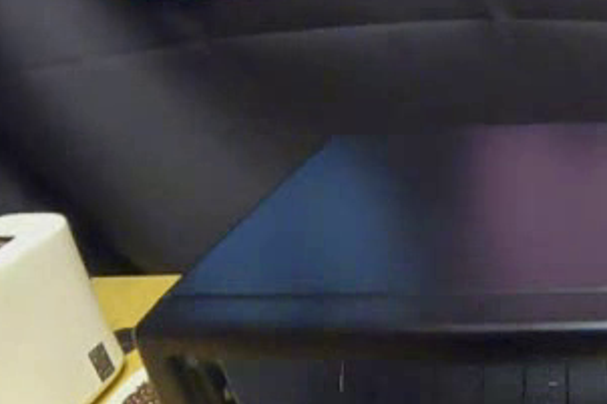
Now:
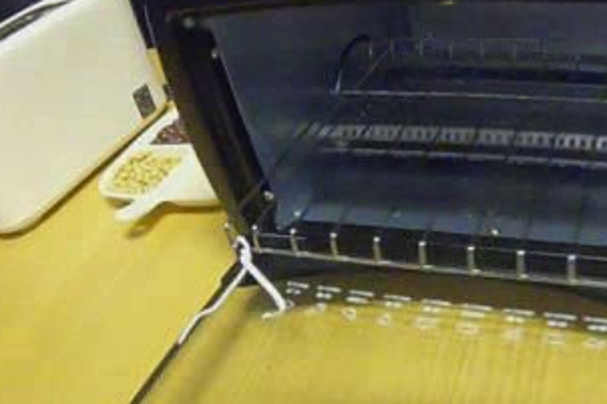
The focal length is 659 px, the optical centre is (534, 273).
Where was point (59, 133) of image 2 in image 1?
[11, 399]
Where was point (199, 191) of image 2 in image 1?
out of view
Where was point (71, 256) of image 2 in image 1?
out of view
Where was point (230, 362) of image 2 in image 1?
out of view
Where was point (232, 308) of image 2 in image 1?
out of view
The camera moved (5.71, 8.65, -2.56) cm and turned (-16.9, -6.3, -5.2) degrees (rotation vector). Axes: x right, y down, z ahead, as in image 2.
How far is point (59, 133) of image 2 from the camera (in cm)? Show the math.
In image 1: (11, 399)
Lens distortion: too large to triangulate
Depth ≈ 41.8 cm
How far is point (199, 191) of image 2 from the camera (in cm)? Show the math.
In image 1: out of view, so can't triangulate
Depth ≈ 42.4 cm
